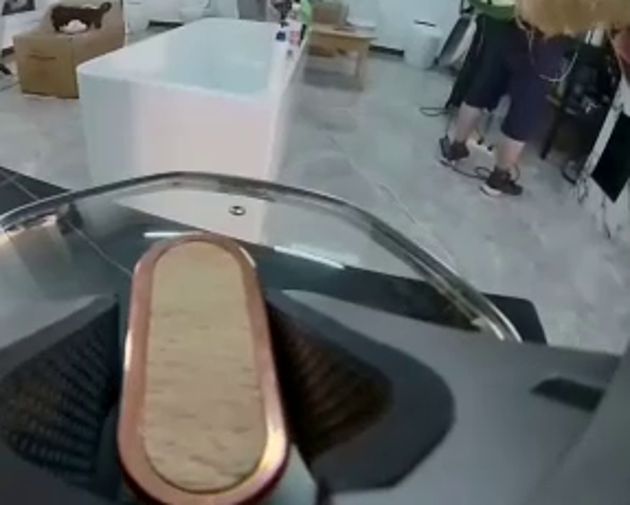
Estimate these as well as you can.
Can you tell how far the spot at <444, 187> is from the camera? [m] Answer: 1.876 meters
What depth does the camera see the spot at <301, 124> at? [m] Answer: 2.102 meters
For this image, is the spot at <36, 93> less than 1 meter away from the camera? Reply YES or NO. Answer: NO
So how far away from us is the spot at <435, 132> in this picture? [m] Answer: 2.388 meters
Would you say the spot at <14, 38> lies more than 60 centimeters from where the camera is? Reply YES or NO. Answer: YES
